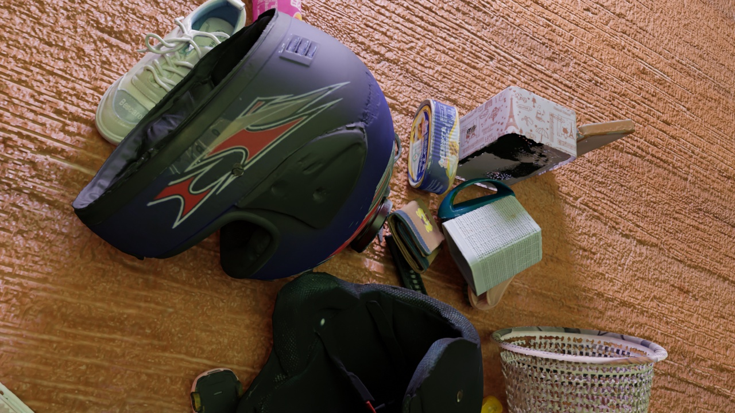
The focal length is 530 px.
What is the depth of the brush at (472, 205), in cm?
81.5
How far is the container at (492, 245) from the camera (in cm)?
74.2
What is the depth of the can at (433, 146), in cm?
80.0
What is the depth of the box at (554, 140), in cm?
83.1
